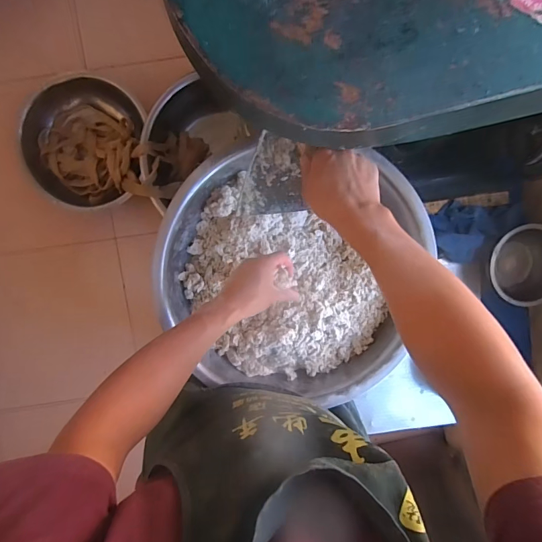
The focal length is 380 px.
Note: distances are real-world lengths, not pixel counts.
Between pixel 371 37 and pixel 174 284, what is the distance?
0.463m

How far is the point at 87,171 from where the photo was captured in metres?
1.304

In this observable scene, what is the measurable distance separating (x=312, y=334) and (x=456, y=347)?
303 millimetres

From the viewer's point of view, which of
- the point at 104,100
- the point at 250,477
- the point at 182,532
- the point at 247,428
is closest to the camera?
the point at 182,532

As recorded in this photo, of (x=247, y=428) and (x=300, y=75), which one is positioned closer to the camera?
(x=300, y=75)

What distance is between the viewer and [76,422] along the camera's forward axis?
36.5cm

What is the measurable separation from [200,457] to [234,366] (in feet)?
1.027

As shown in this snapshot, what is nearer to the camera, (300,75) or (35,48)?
(300,75)

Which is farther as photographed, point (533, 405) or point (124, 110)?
point (124, 110)

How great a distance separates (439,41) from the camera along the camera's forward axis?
0.939 feet

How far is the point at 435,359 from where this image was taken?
387 mm

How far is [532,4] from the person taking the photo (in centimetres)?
29.3

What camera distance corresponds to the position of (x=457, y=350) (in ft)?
1.202

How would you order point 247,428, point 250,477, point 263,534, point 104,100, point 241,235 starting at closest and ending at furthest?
1. point 263,534
2. point 250,477
3. point 247,428
4. point 241,235
5. point 104,100

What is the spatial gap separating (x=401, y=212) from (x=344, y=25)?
1.299ft

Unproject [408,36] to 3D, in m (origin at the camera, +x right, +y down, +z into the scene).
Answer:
(0.093, -0.161, 0.285)

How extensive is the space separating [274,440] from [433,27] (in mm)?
355

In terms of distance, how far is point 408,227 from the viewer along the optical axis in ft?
2.094

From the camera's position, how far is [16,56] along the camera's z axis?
1359mm

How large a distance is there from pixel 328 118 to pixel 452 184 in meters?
0.705

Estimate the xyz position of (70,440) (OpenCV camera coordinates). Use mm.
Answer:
(-204, 172, 350)

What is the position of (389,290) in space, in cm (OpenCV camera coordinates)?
(12.5, 2.3, 41.9)

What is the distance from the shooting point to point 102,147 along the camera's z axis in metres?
1.315
